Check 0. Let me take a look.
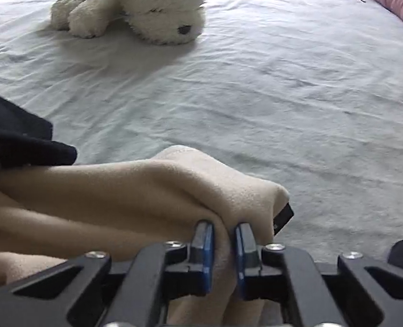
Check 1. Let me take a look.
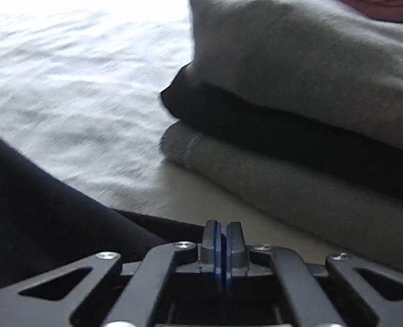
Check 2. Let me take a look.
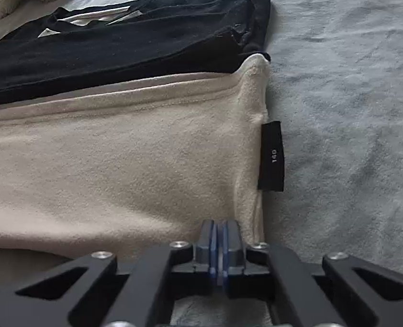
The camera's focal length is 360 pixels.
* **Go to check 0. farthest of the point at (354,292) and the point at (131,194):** The point at (131,194).
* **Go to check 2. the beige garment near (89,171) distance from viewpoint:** 8.2 inches.
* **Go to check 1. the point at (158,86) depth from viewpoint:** 12.5 inches.
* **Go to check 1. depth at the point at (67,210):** 6.5 inches.
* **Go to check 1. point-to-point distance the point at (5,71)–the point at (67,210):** 9.6 inches.
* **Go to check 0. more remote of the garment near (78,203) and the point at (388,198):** The point at (388,198).
